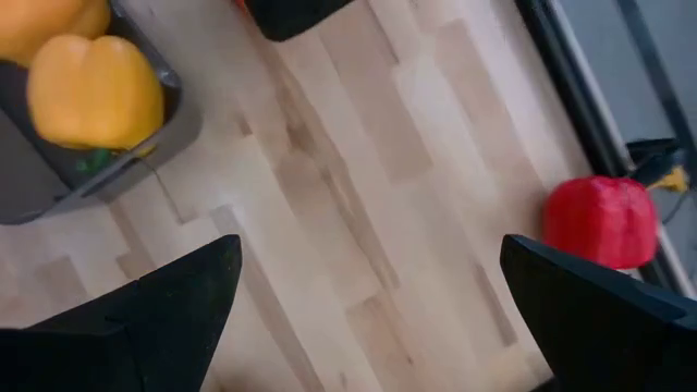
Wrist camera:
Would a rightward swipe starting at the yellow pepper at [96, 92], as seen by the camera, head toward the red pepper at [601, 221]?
yes
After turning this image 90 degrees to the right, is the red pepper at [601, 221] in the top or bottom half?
bottom
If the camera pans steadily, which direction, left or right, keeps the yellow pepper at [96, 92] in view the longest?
left
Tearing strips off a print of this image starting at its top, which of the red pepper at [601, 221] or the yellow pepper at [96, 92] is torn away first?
the yellow pepper
